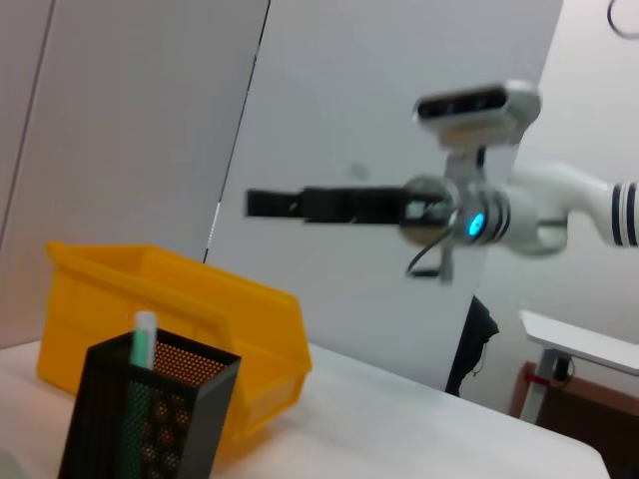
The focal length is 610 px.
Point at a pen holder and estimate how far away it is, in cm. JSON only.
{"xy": [150, 409], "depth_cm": 34.2}
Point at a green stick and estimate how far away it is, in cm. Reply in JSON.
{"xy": [144, 334], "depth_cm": 38.2}
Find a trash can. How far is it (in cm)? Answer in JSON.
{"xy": [200, 308], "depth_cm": 46.5}
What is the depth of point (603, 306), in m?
2.481
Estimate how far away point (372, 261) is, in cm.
87.9
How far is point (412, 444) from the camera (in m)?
0.616
